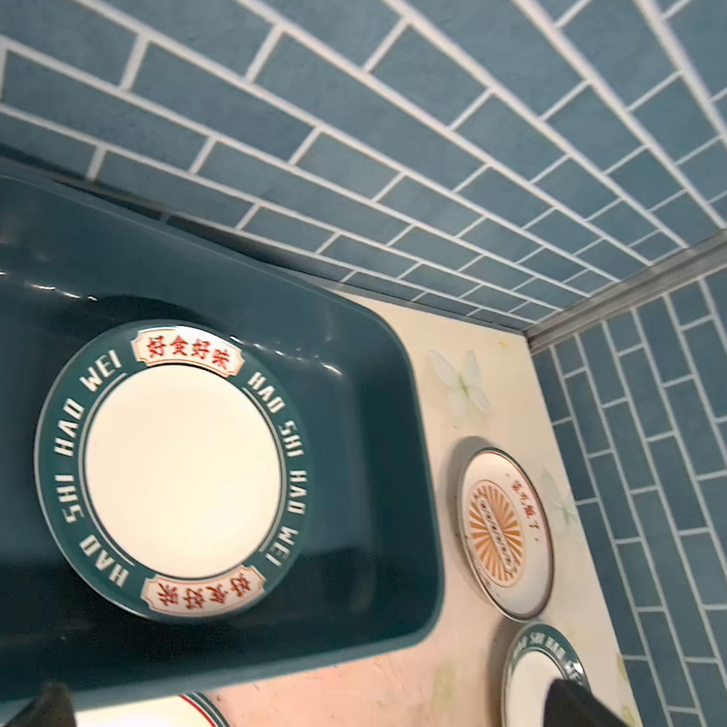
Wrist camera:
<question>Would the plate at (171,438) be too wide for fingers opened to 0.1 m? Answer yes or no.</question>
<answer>Yes</answer>
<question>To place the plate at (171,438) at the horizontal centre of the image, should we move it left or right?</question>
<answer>right</answer>
